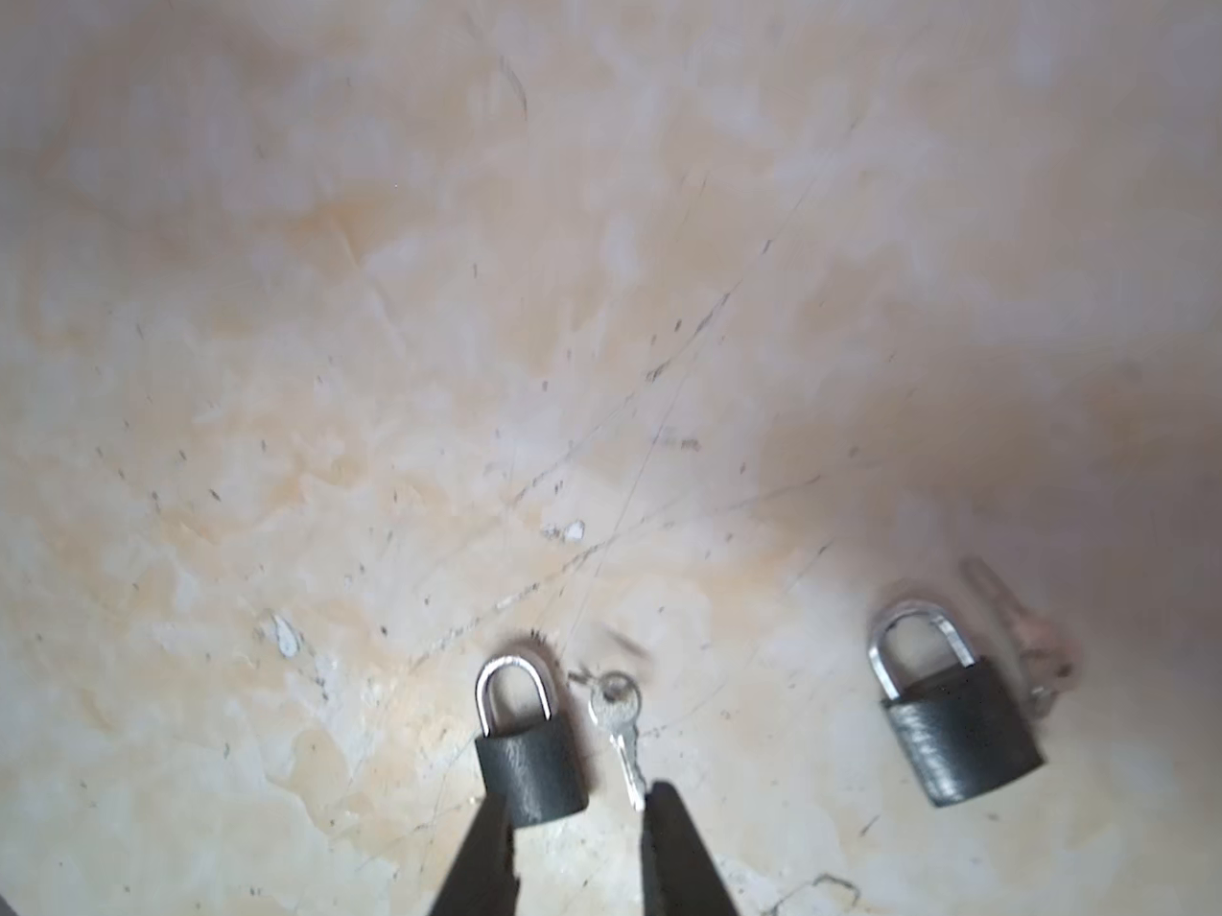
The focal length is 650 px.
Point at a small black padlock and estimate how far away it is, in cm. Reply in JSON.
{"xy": [530, 763], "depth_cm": 20.3}
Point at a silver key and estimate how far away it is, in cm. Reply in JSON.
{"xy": [613, 691], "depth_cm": 21.2}
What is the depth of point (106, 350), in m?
0.278
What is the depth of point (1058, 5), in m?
0.197
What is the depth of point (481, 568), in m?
0.227
